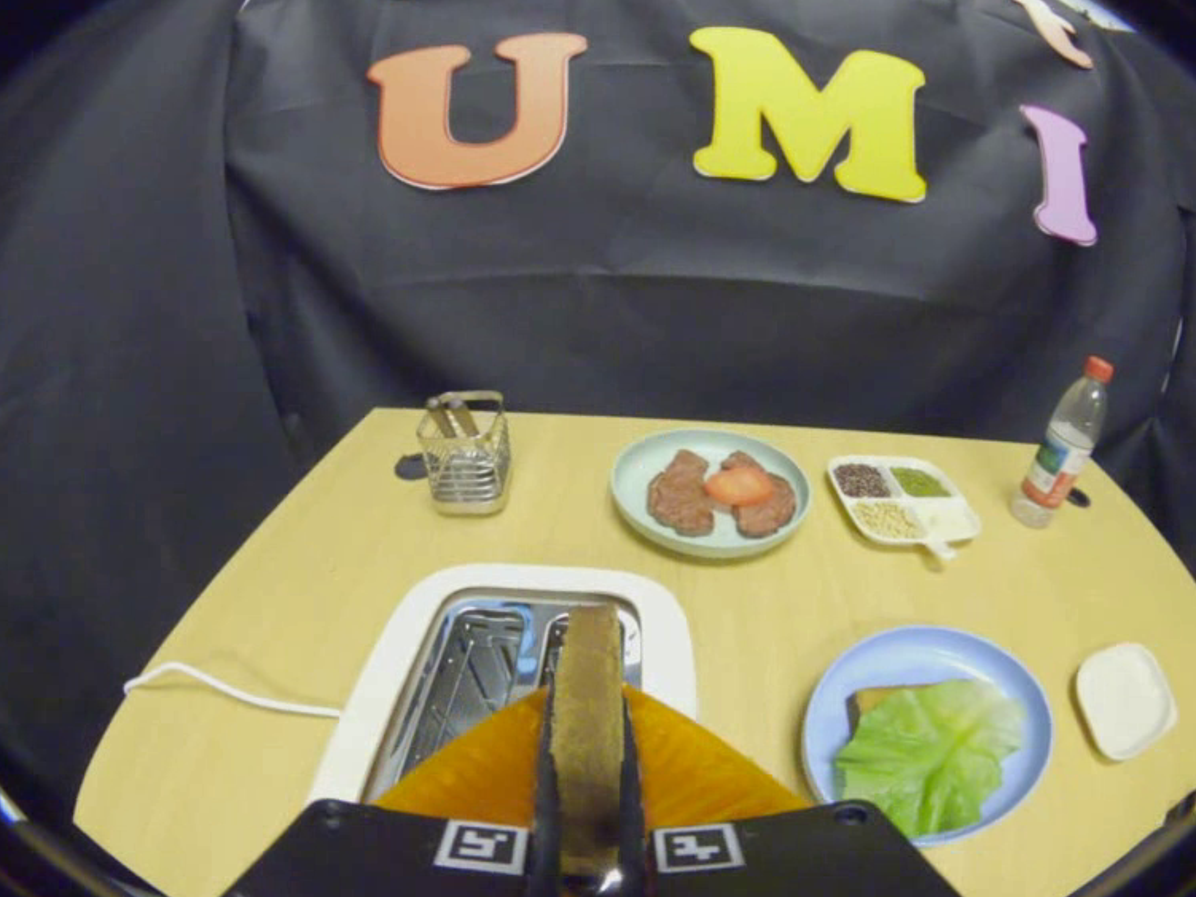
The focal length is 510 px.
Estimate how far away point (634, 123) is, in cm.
55.1
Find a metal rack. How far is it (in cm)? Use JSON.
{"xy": [464, 454], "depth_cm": 46.1}
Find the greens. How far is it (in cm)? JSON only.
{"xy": [929, 752], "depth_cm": 22.7}
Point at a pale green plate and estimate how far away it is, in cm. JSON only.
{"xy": [639, 496], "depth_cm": 52.4}
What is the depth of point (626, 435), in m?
0.664
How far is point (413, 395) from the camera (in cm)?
77.9
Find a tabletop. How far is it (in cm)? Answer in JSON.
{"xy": [754, 599], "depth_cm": 40.6}
